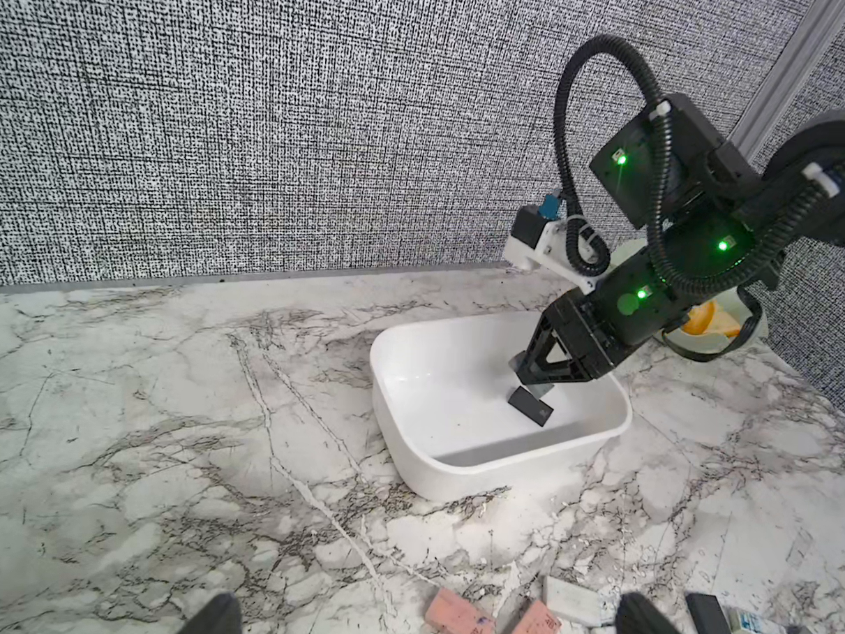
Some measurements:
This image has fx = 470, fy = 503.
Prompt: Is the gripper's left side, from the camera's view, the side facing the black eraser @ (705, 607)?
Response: No.

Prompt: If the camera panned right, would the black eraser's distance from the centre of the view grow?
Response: No.

